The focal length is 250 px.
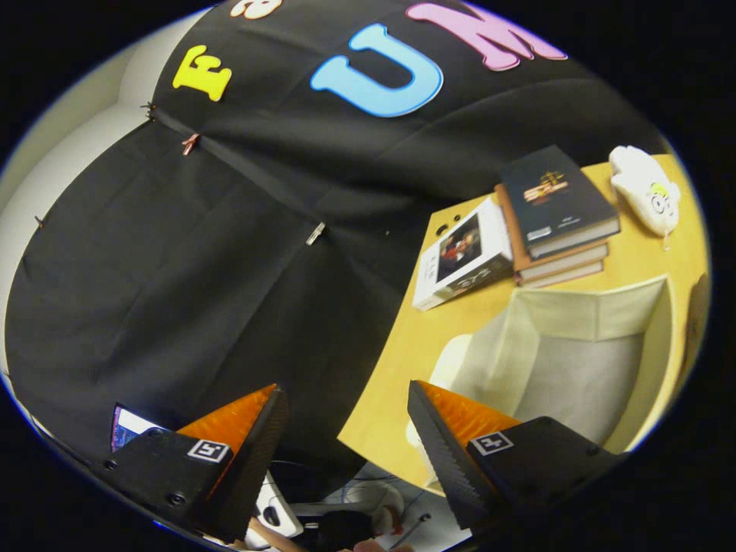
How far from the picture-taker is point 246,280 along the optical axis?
30.72 inches

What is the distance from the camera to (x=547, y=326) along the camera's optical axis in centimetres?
25.5

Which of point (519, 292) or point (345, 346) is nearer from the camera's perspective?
point (519, 292)

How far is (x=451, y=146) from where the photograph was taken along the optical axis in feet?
1.985

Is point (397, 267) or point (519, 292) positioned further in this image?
point (397, 267)

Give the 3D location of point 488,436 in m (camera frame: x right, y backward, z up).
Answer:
(0.047, -0.067, -0.067)

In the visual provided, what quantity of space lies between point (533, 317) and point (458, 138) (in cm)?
59.1

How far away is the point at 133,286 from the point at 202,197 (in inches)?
17.57

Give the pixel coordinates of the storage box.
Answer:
(579, 360)

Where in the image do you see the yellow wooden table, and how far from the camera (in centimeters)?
(417, 345), 54.0 centimeters

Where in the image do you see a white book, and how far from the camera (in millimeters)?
(463, 257), 477 millimeters

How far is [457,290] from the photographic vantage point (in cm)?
49.3

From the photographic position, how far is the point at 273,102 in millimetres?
587

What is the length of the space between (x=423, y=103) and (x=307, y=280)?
0.784 metres

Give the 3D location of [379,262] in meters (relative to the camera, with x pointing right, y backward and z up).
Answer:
(0.047, -1.052, 0.065)

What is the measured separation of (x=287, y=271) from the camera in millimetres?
882

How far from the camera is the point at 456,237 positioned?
1.788 feet

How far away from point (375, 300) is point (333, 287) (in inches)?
7.73

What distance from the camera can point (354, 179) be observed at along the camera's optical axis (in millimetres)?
822

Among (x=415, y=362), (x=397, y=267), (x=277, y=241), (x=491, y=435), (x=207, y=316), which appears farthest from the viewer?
(x=397, y=267)

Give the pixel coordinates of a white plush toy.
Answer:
(647, 192)
